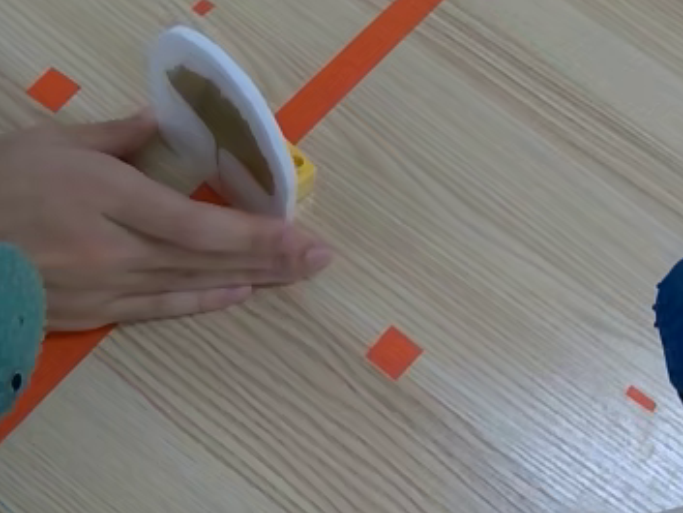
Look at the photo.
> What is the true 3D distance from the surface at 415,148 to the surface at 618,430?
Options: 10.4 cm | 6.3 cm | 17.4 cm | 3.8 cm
17.4 cm
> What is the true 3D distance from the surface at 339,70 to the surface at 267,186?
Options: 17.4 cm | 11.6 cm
11.6 cm
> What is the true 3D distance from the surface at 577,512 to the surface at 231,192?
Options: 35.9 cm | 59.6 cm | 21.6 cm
21.6 cm
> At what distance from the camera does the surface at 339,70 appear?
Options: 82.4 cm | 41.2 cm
41.2 cm
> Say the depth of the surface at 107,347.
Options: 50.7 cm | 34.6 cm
34.6 cm
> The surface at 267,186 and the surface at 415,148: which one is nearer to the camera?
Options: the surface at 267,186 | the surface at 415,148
the surface at 267,186
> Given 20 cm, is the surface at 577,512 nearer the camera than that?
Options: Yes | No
No
